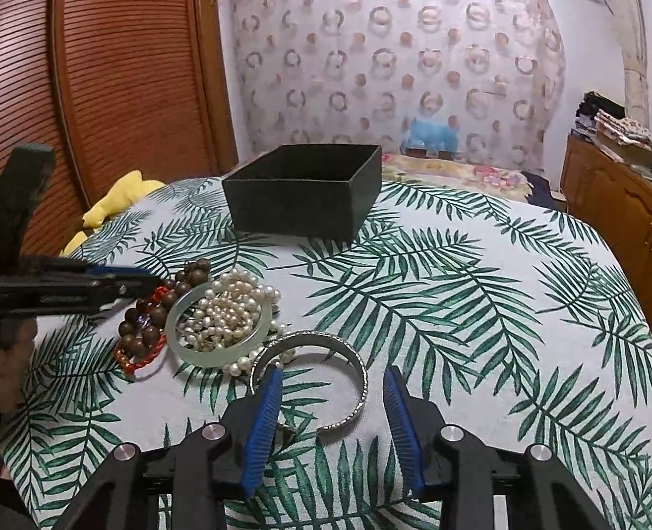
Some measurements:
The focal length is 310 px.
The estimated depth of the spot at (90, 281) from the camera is 5.8 in.
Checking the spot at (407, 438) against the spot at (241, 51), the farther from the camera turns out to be the spot at (241, 51).
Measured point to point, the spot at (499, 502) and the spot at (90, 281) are 9.8 in apart.
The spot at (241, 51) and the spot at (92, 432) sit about 99.9 in from each other.
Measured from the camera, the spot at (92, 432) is 5.1 in away.
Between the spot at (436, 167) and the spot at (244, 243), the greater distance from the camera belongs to the spot at (436, 167).
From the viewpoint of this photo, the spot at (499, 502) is 3.4 in away.
